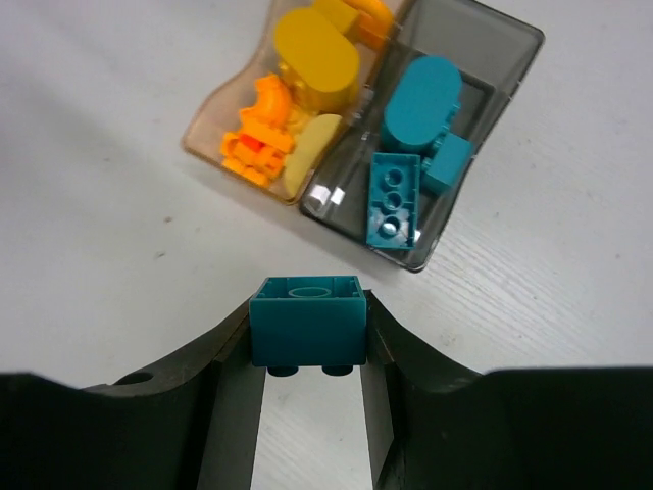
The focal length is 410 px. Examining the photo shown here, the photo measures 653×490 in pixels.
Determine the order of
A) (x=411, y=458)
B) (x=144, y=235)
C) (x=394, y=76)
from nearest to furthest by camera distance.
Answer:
(x=411, y=458) < (x=394, y=76) < (x=144, y=235)

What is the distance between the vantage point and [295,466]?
0.28 m

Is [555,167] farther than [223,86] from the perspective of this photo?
No

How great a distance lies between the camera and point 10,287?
308 millimetres

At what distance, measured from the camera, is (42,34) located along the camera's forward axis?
0.32 metres

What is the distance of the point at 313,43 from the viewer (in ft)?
0.84

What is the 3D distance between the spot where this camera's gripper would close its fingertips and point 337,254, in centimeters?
14.4

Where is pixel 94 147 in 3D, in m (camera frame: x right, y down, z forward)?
(-0.183, -0.079, 0.313)

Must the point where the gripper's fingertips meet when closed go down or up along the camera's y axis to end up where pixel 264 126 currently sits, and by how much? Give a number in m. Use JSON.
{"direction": "up", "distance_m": 0.098}

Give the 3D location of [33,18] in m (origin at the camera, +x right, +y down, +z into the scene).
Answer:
(-0.241, -0.187, 0.326)

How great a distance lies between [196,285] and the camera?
29.7cm

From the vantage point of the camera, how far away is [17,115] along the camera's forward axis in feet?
1.05

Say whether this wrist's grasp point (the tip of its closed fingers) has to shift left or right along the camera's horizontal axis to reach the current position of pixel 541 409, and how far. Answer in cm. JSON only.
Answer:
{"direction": "right", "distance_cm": 2.2}

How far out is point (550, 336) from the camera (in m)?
0.28

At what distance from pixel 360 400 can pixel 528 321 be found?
0.422 feet

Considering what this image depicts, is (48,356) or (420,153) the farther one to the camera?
(48,356)

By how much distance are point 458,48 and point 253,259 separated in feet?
0.68

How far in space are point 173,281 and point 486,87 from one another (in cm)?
27.1

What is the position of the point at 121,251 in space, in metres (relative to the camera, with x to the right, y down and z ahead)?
(-0.157, 0.003, 0.304)

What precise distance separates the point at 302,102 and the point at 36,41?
235 millimetres

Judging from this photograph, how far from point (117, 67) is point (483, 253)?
315mm

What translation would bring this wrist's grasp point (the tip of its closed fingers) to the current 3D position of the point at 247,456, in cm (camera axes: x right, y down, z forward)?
(-1.6, 3.6, -4.4)

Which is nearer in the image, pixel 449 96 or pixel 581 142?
pixel 449 96

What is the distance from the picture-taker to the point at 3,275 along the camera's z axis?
12.16 inches

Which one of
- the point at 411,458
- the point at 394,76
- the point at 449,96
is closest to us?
the point at 411,458

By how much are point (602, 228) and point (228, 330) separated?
28.2 centimetres

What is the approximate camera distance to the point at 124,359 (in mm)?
296
